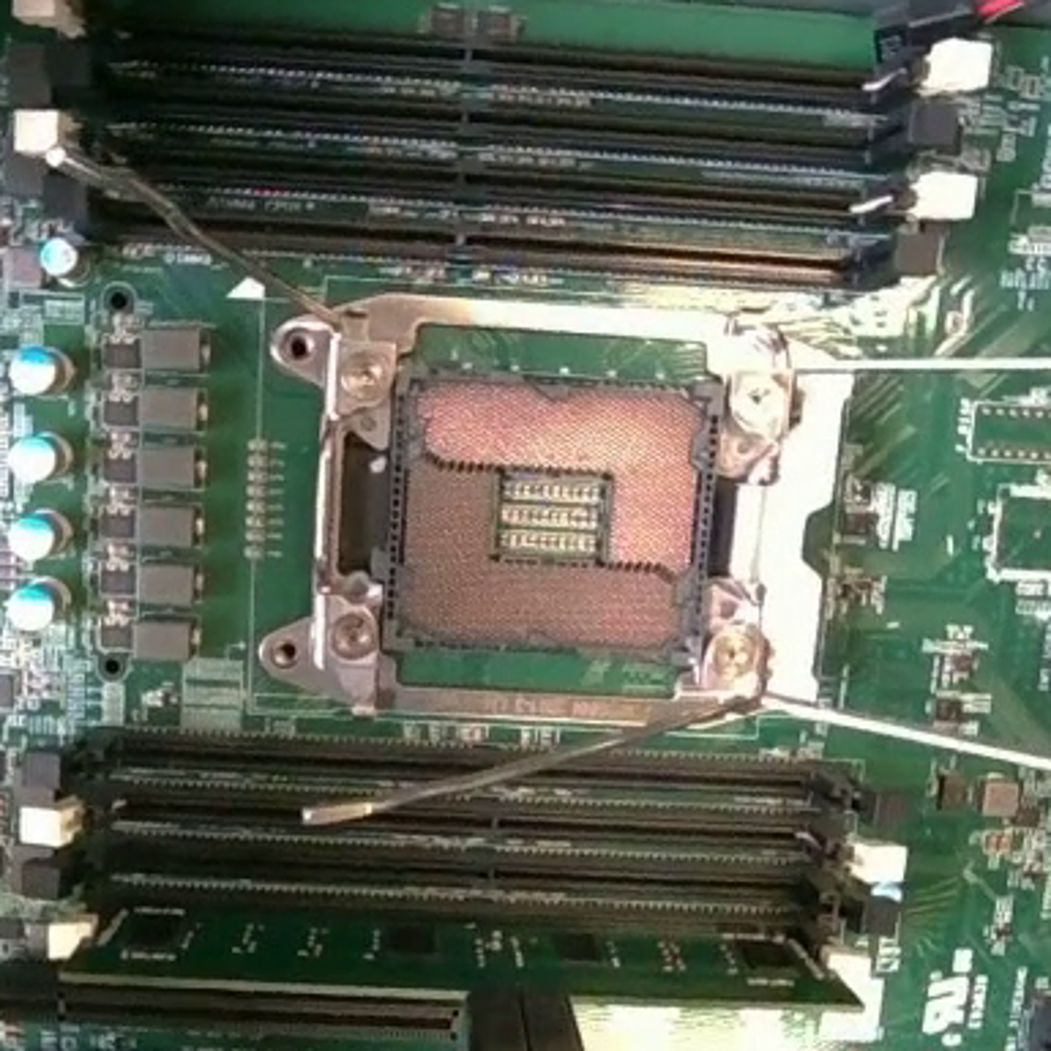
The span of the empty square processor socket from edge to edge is 2.3 inches.
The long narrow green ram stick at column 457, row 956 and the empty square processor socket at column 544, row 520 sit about 3.2 inches from each other.
